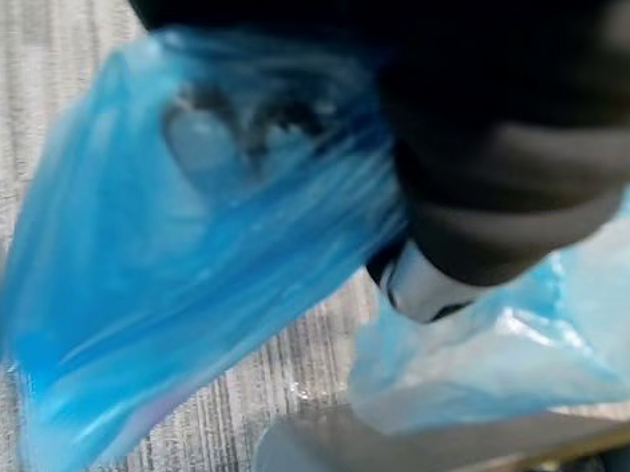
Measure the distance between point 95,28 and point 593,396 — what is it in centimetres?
70.2

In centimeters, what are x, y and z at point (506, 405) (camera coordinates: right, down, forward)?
(5.4, 4.8, 10.6)

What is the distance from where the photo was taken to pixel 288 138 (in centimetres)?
7.6

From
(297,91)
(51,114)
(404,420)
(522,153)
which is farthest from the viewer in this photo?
(51,114)

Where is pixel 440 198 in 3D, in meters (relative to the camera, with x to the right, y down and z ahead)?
(0.019, -0.006, 0.061)

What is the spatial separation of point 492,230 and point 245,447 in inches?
21.73

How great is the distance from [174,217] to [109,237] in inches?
0.59

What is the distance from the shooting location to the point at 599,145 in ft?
0.157

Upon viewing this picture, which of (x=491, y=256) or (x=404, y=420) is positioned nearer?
(x=491, y=256)

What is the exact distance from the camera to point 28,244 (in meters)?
0.089

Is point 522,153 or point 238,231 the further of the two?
point 238,231

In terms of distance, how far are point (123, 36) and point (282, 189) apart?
64.4 centimetres

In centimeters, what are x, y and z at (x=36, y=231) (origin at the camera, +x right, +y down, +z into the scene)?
(-5.7, 0.0, 8.8)

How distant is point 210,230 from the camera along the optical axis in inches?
3.42

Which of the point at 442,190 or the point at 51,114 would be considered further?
the point at 51,114

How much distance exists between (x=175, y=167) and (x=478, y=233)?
0.056 m

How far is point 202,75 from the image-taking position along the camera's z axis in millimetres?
71

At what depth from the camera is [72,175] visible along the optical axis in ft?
0.280

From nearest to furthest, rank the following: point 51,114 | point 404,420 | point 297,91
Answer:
point 297,91
point 404,420
point 51,114

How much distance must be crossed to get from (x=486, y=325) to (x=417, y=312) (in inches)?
0.78

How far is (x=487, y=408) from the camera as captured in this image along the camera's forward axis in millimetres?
108

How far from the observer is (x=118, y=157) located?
0.081m

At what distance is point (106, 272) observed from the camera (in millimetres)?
93
